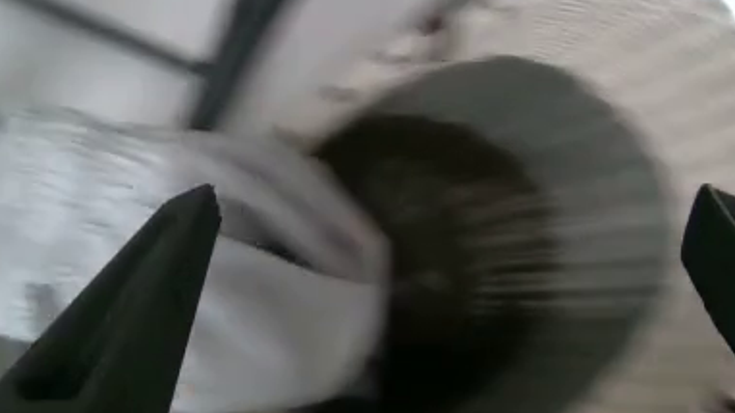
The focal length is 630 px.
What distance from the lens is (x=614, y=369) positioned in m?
0.53

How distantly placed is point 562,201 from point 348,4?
38.7 cm

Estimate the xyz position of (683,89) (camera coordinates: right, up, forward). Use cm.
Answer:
(26.4, 9.7, 50.3)

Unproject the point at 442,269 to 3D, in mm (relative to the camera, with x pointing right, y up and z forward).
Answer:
(98, -81, 798)

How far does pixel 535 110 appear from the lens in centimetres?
59.8

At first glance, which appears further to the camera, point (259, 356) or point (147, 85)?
point (147, 85)

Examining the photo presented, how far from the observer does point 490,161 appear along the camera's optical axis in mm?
712

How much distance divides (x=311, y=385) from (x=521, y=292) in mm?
488

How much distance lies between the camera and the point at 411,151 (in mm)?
711

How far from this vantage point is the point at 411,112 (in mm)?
628

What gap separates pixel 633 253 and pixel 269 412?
456 mm

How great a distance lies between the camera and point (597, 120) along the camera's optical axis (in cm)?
58.1

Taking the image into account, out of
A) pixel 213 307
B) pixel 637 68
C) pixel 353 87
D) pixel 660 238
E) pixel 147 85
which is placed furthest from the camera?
pixel 147 85

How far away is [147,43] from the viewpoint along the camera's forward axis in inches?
28.92

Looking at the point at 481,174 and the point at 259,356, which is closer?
the point at 259,356

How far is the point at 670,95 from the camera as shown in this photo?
51.6 cm

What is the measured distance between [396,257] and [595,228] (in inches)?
9.67

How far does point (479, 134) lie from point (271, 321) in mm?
449

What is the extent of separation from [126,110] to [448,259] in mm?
422

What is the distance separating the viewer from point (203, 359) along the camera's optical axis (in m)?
0.26

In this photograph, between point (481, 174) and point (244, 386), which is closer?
point (244, 386)

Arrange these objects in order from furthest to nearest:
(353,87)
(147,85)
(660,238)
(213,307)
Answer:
(147,85) → (660,238) → (353,87) → (213,307)

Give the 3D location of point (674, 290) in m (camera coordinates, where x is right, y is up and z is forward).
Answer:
(0.293, -0.080, 0.572)
